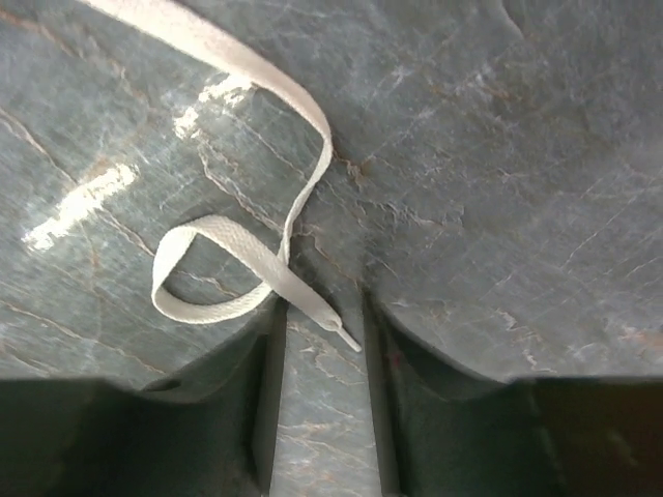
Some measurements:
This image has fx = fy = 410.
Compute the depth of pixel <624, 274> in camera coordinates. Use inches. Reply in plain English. Pixel <624, 274> appears at a camera distance of 5 inches.
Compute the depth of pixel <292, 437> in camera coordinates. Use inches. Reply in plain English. Pixel <292, 437> appears at a camera distance of 9 inches.
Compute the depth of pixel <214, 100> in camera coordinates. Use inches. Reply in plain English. Pixel <214, 100> appears at a camera distance of 4 inches.
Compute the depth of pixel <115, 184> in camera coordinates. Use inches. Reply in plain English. Pixel <115, 184> appears at a camera distance of 5 inches.
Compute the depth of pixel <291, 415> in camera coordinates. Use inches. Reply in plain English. Pixel <291, 415> appears at a camera distance of 8 inches.
